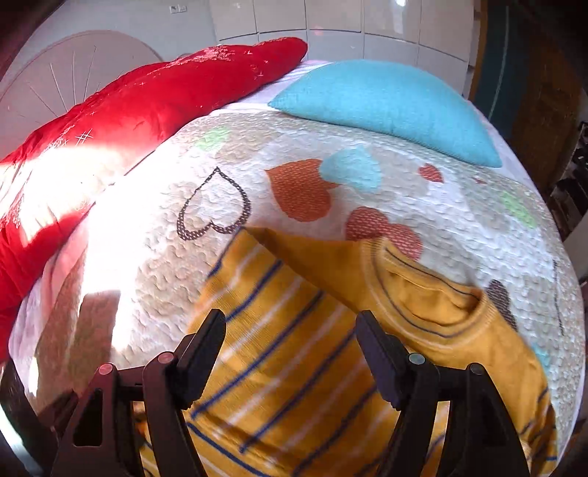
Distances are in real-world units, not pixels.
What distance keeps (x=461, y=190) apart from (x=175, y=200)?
430mm

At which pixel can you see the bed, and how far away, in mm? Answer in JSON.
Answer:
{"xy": [367, 154], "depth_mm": 311}

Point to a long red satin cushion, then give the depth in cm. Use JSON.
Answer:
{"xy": [146, 106], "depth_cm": 32.3}

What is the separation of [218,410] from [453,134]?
492 millimetres

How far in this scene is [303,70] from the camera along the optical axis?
2.411 feet

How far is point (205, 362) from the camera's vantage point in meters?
0.081

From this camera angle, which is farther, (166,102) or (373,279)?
(166,102)

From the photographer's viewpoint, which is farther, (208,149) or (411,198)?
(208,149)

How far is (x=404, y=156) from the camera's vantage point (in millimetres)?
307

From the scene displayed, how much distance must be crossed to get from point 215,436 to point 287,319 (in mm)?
122

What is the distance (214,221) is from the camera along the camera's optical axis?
0.895ft

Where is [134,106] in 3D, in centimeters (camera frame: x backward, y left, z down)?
(-30.4, 31.6, -29.9)

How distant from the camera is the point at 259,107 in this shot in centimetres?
46.3

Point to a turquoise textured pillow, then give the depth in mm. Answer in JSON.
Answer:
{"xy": [389, 106], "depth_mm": 297}

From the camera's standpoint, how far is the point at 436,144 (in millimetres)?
301

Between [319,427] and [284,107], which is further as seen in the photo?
[284,107]

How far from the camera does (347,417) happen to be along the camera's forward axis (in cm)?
13.6

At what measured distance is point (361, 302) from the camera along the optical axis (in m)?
0.188

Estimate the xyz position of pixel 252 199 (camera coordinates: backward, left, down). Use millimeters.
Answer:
(-287, 49, -70)
